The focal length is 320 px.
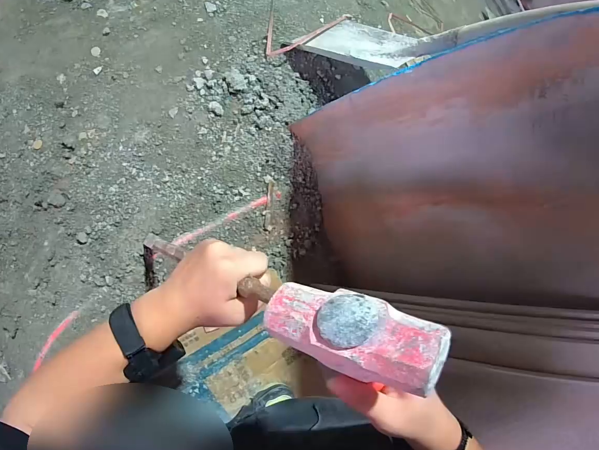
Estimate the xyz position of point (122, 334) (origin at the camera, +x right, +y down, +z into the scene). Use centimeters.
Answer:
(-15.0, 9.2, 23.0)

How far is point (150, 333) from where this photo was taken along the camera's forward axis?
24.1 centimetres

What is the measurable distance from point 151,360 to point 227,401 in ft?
1.39

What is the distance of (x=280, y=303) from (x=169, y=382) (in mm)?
470

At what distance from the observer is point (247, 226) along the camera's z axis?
61.2 cm

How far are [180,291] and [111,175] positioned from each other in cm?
34.2

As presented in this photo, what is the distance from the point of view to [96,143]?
462 mm

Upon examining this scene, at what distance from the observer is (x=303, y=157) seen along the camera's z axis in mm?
637

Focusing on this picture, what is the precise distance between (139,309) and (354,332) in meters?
0.20

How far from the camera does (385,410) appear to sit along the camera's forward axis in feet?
0.64

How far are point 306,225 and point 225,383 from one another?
14.63 inches

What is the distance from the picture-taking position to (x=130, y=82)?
496 mm

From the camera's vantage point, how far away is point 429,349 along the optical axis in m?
0.14

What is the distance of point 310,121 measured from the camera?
584 millimetres

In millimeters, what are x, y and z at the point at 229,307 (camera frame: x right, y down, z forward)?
(-58, 68, 253)

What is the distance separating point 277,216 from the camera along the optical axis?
0.65 metres

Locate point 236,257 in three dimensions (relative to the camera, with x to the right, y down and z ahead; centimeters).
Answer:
(-5.2, 2.6, 25.8)

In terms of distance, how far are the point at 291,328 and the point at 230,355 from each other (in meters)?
0.47
